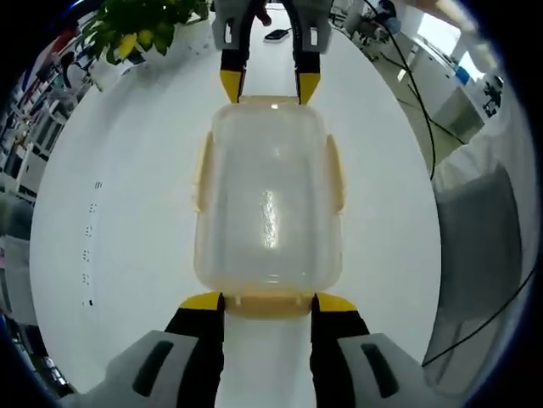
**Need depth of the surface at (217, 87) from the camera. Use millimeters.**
265

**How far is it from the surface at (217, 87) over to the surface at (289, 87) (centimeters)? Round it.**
13

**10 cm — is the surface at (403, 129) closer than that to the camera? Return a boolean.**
false

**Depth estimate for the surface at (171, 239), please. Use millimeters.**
192

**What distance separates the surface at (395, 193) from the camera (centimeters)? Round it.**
21

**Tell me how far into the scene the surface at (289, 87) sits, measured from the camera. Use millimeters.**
263

